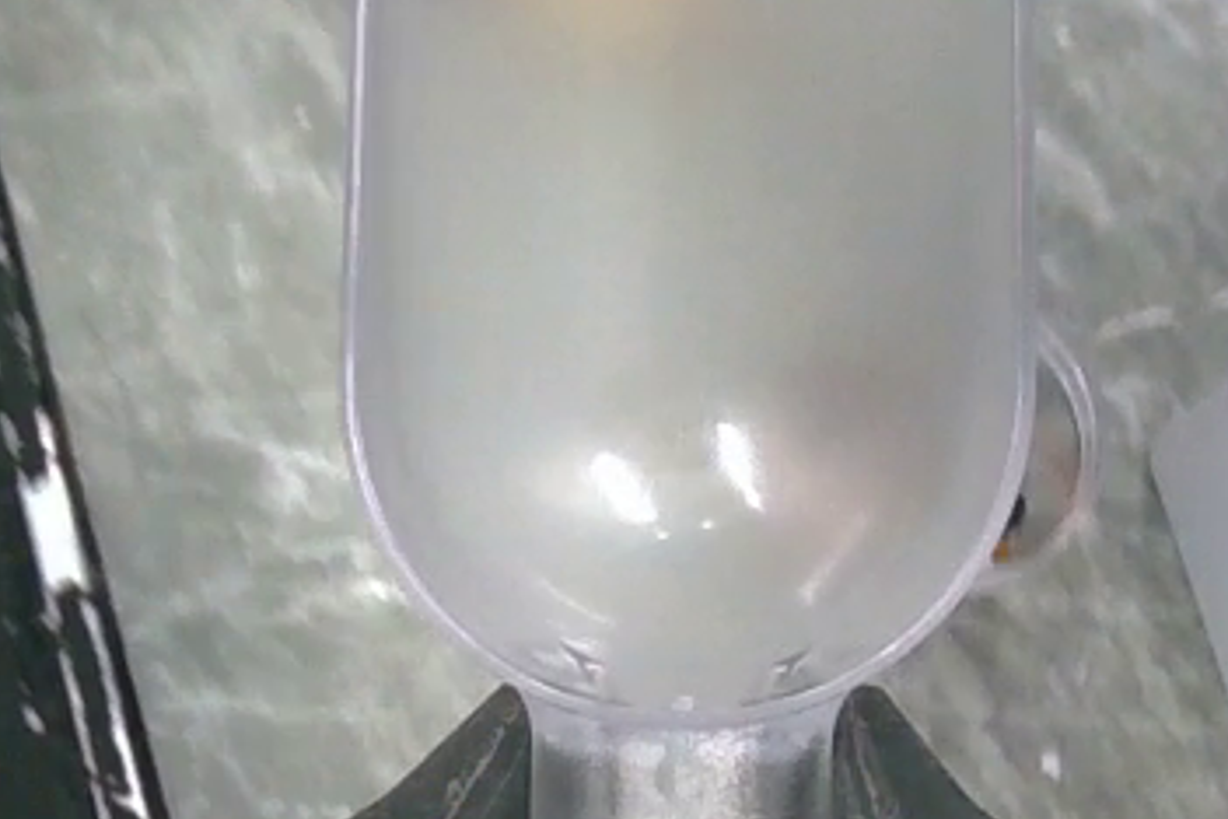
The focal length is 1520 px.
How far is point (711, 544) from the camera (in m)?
0.130
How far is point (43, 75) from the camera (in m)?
0.419
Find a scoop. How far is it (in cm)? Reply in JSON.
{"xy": [690, 281], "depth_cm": 13.2}
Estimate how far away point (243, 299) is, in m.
0.412
